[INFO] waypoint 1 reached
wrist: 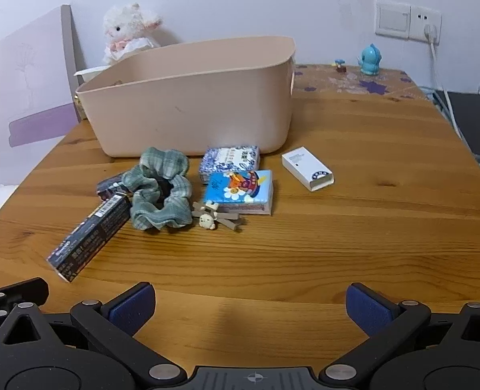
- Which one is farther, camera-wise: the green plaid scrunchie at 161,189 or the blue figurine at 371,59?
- That's the blue figurine.
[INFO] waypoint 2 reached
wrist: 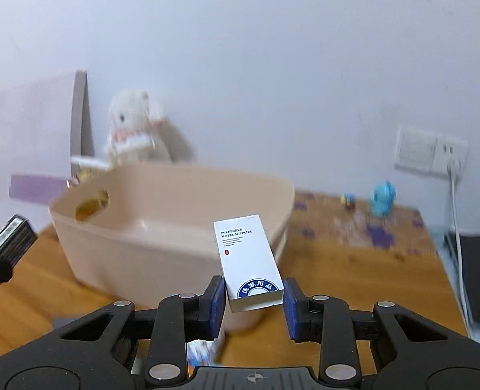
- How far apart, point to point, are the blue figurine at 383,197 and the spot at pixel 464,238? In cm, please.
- Estimated: 24 centimeters.
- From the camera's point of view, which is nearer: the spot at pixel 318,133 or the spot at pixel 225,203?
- Going with the spot at pixel 225,203.
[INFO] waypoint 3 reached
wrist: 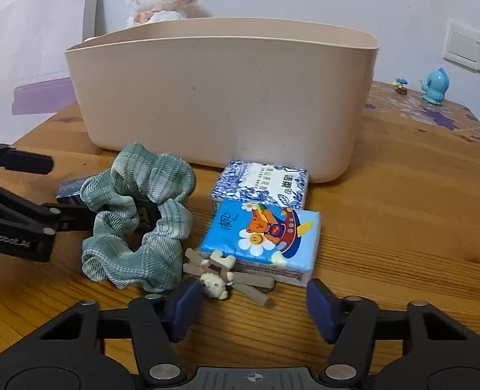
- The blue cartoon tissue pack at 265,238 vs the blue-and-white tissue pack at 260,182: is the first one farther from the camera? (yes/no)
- no
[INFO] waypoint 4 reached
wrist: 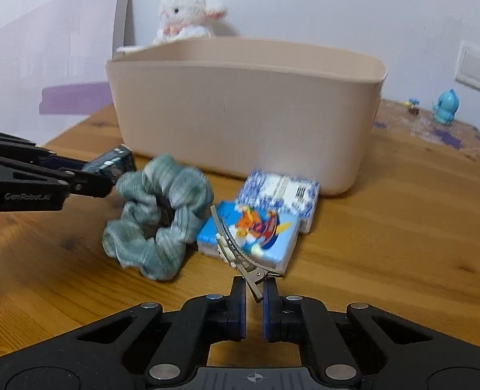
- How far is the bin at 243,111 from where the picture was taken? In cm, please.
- It's roughly 24 centimeters from the lens.
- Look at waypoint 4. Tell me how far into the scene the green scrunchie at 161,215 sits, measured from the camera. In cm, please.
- 22 centimeters, roughly.
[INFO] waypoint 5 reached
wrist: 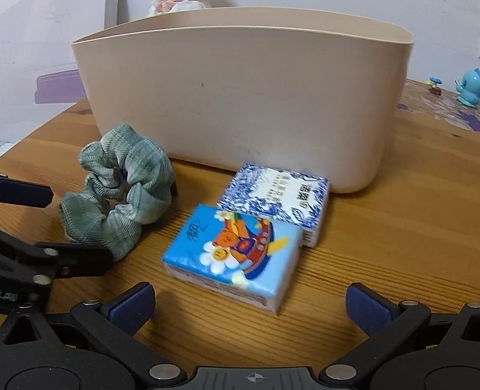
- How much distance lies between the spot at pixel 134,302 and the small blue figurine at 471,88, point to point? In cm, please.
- Around 56 centimeters.
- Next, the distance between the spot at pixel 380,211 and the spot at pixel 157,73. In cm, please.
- Best guess: 19 centimeters.
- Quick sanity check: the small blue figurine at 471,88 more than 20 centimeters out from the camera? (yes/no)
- yes
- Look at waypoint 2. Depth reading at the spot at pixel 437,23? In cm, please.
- It's roughly 44 centimeters from the lens.
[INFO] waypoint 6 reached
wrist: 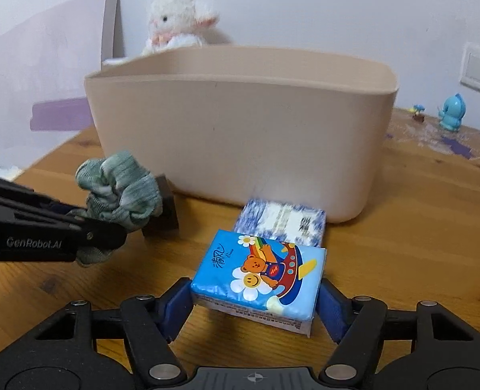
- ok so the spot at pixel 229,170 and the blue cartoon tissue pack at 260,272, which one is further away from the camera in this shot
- I think the spot at pixel 229,170.
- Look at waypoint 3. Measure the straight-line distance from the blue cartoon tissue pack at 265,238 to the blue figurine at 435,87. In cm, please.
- Close to 50 centimeters.
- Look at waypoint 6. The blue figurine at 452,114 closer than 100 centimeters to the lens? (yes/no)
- yes
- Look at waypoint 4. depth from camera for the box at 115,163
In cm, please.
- The depth is 22 centimeters.
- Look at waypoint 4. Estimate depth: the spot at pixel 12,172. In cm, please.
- I'd say 14 centimeters.
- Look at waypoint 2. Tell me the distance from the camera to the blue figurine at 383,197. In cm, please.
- Depth: 55 centimeters.
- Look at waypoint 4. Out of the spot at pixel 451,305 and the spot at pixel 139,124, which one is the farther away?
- The spot at pixel 139,124 is farther.
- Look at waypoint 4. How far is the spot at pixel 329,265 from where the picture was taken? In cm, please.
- Approximately 21 centimeters.
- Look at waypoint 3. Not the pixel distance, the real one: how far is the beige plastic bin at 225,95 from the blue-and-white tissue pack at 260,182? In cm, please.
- Roughly 7 centimeters in a straight line.
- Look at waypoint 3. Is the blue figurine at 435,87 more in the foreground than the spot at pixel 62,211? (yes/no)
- no
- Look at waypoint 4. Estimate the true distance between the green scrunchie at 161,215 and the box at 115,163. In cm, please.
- 6 centimeters
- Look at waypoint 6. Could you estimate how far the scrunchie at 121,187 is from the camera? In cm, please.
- It's roughly 19 centimeters from the lens.
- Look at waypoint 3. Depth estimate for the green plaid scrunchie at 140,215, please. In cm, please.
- It's 18 centimeters away.
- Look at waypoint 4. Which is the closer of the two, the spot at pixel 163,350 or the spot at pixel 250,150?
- The nearer one is the spot at pixel 163,350.
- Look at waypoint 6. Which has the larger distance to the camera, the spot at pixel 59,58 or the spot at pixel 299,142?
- The spot at pixel 59,58.
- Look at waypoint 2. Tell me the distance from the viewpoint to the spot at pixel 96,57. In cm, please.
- 67 centimeters.
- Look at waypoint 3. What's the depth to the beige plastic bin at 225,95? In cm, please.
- 21 centimeters.
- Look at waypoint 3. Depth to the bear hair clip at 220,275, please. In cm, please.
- Somewhere near 16 centimeters.
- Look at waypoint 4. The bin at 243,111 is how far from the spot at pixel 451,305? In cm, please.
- The distance is about 23 centimeters.
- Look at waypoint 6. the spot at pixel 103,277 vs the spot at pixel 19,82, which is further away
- The spot at pixel 19,82 is the more distant one.
